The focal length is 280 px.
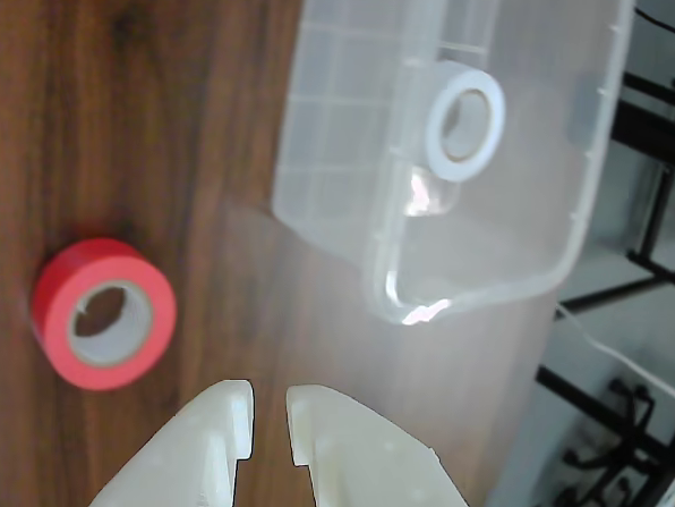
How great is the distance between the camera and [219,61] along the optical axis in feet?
0.59

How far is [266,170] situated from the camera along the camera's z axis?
20.9cm

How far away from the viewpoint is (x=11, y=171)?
145 mm

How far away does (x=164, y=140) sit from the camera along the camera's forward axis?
0.579 feet

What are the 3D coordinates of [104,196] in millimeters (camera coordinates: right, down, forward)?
(-144, -35, 168)

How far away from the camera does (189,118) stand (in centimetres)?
18.0

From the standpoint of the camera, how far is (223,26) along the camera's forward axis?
17.8 centimetres

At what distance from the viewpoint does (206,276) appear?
0.672 feet

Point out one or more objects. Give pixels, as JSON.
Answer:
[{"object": "red-orange roll", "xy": [104, 314]}]

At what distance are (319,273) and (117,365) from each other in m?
0.15

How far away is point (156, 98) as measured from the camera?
170 mm

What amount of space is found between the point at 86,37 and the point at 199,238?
0.13m

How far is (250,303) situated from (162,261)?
7.1 cm

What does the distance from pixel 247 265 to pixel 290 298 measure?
4.8 centimetres

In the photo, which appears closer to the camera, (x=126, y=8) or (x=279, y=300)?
(x=126, y=8)

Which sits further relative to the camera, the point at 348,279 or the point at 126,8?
the point at 348,279

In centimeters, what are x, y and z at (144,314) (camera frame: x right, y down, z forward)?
(-12.5, 4.0, 17.7)
